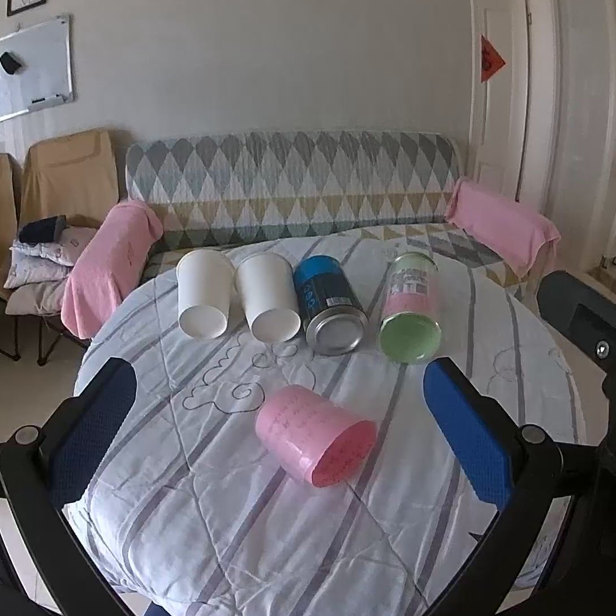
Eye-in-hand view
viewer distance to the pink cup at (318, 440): 19.4 cm
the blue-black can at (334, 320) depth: 32.0 cm
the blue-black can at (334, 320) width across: 5.8 cm
